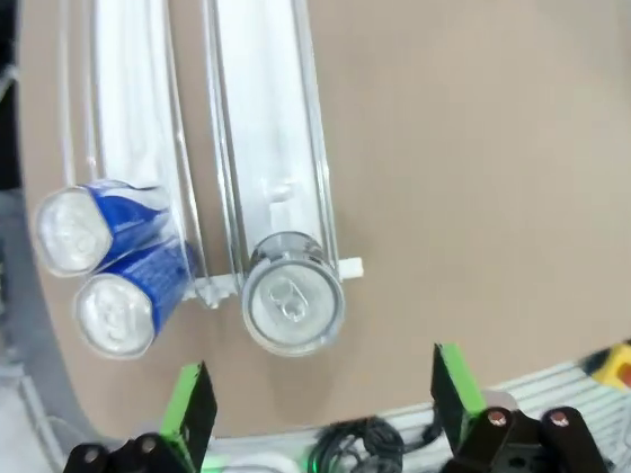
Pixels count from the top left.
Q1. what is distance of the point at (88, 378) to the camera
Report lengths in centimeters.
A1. Looks like 36 centimeters.

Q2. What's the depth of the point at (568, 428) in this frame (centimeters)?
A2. Close to 8 centimeters.

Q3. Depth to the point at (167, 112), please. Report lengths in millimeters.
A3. Roughly 324 millimeters from the viewpoint.

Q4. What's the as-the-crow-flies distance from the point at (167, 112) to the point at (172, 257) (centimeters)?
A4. Roughly 13 centimeters.

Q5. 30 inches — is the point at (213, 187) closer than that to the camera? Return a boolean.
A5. true

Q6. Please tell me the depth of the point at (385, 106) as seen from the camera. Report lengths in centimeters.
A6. Its depth is about 35 centimeters.

